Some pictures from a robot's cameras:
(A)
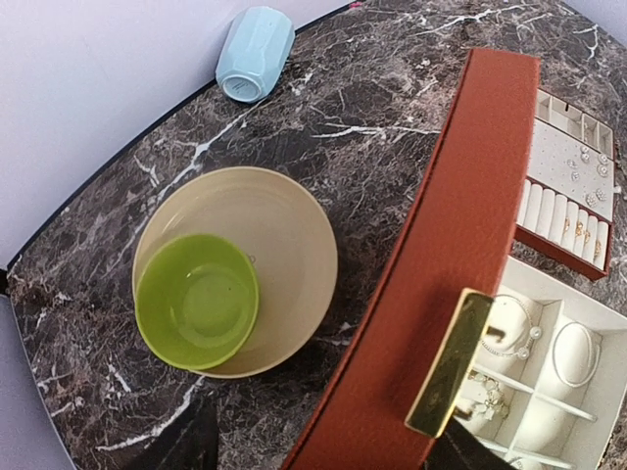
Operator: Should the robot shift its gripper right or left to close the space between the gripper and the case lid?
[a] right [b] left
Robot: a
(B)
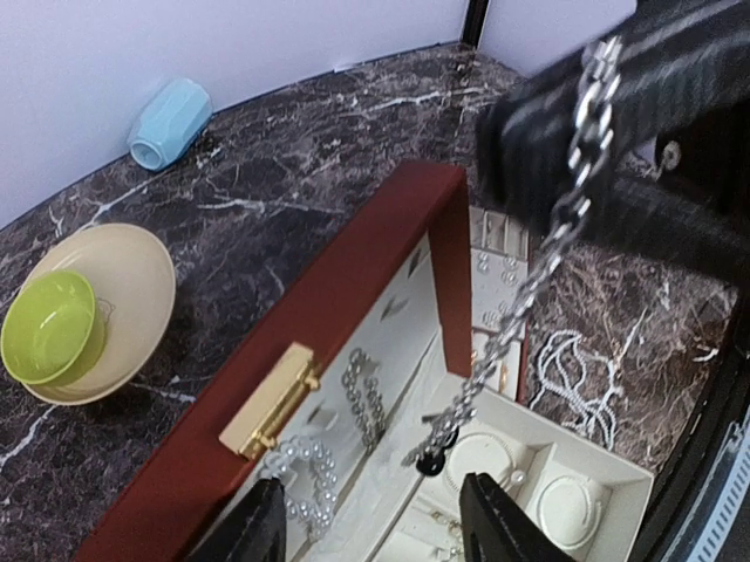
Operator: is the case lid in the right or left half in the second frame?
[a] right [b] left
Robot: b
